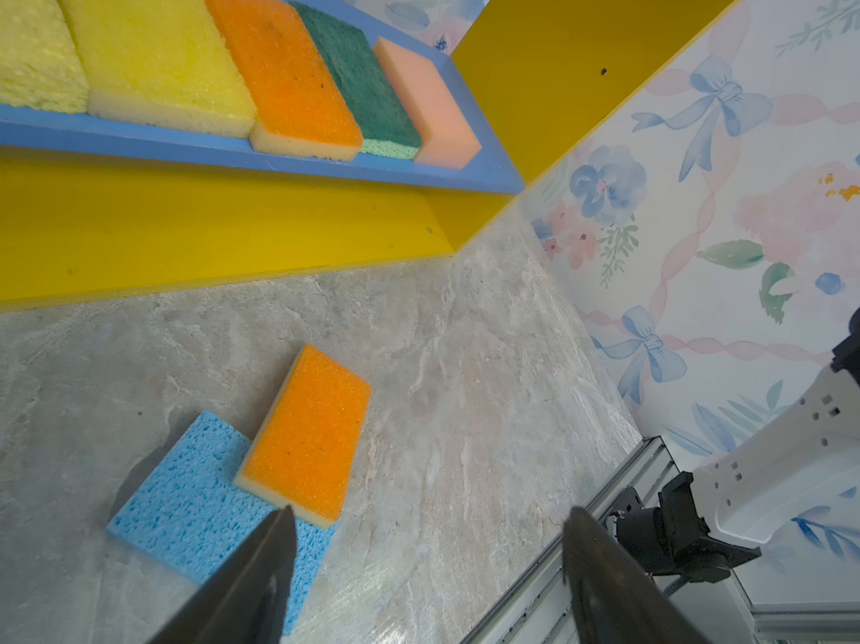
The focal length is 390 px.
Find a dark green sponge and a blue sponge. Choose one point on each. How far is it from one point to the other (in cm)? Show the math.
Dark green sponge: at (374, 104), depth ~ 29.1 cm
Blue sponge: at (188, 517), depth ~ 23.2 cm
Difference across the image ~ 27.9 cm
Depth difference = 29.1 - 23.2 = 5.9 cm
Total distance = sqrt(difference across the image**2 + depth difference**2) = sqrt(27.9**2 + 5.9**2) = 28.5 cm
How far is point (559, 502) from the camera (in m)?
0.474
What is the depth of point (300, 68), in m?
0.250
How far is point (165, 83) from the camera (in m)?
0.178
